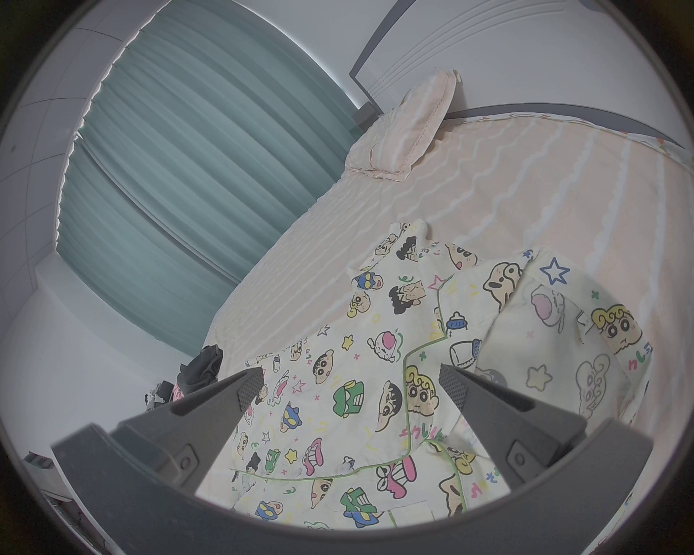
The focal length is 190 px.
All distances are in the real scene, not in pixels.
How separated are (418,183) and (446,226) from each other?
0.193 m

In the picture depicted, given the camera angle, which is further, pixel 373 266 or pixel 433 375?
pixel 373 266

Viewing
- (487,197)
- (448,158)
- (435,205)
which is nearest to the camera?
(487,197)

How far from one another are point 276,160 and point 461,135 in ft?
4.028

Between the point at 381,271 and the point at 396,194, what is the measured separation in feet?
0.832

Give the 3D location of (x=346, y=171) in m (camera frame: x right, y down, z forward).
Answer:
(-0.001, -0.624, 1.009)

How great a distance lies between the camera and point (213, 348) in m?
0.670

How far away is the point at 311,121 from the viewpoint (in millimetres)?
1108

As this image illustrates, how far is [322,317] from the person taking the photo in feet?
1.148

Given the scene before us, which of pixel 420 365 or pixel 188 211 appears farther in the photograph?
pixel 188 211

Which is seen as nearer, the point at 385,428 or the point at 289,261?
the point at 385,428

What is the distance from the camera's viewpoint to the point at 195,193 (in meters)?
1.116

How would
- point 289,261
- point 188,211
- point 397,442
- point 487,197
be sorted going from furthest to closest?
point 188,211 > point 289,261 > point 487,197 > point 397,442

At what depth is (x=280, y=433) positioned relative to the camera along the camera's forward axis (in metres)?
0.237

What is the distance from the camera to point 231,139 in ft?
3.288

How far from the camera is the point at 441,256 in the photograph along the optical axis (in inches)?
8.42

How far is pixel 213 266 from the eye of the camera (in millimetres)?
1425

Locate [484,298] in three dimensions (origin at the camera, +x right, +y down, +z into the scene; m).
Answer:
(0.128, 0.019, 0.149)

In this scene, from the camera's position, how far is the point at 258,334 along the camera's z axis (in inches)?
20.50

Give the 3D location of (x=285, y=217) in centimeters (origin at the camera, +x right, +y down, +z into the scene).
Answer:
(-48.5, -48.0, 140.9)

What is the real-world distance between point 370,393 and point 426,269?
0.158 m

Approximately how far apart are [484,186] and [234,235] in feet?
5.300

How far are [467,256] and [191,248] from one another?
1846mm
